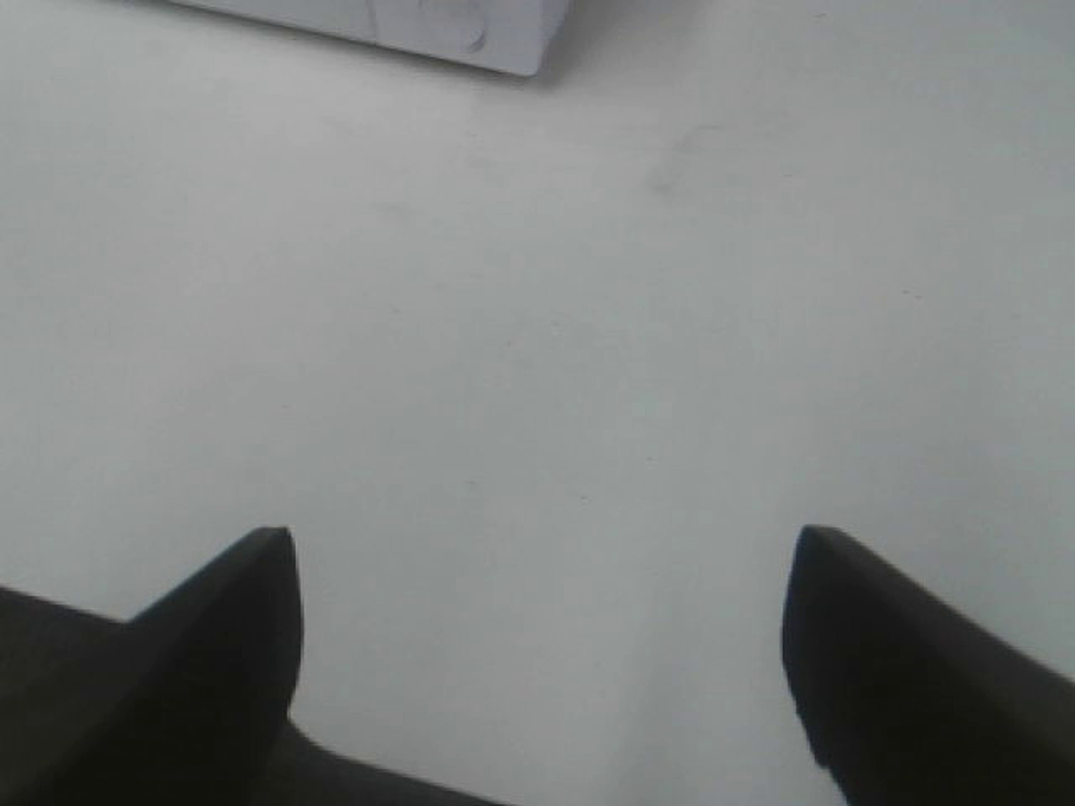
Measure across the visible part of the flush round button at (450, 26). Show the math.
True size: about 3.1 cm
Opposite edges: (430, 26), (486, 26)
Apparent size = 486 - 430 = 56 px
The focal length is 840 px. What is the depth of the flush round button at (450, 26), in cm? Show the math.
Distance from the camera = focal length * true size / apparent size = 840 * 3.1 / 56 = 46.5 cm
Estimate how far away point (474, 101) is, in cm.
47.6
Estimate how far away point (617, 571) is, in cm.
36.2
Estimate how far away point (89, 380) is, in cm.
40.0
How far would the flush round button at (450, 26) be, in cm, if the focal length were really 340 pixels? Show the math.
Distance from the camera = focal length * true size / apparent size = 340 * 3.1 / 56 = 18.8 cm
